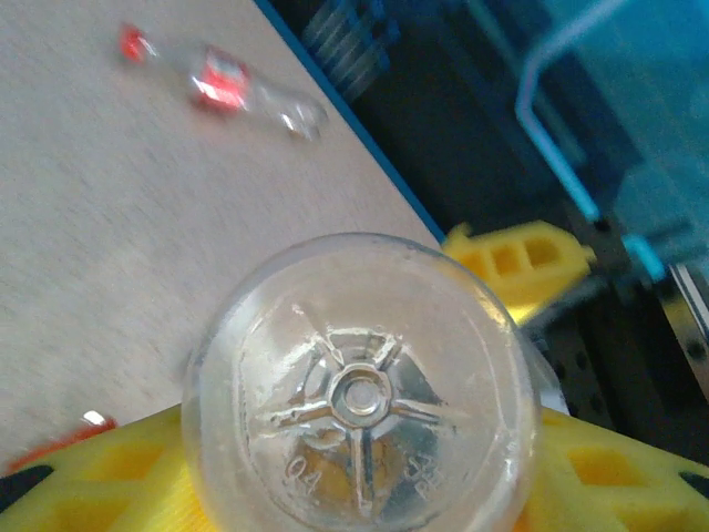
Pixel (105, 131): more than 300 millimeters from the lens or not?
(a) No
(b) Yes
b

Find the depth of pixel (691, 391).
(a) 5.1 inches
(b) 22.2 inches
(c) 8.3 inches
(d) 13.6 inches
a

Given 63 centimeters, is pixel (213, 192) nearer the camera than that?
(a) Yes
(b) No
a

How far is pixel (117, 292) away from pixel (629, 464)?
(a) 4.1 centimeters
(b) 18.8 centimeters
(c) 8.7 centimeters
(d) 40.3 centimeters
d

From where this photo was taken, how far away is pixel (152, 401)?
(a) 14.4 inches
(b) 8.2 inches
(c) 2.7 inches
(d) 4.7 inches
a

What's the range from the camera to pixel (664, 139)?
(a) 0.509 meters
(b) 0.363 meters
a

